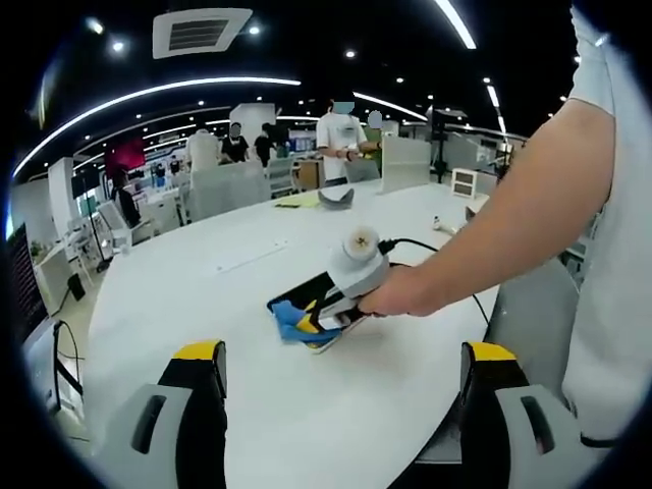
hey which is further back, the white table at pixel 194,275 or the person at pixel 341,138
Answer:
the person
hey which is further back, point 210,195 or the cloth at pixel 293,326
Answer:
point 210,195
hey which is further back, the small white box at pixel 464,181 or point 371,350
Answer:
the small white box at pixel 464,181
hey which is further back, point 435,103 or point 247,196
Answer:
point 435,103
hey which is further back, point 433,201 or point 371,90
Answer:
point 371,90
Give me the depth of point 402,417.
Answer:
0.211 metres
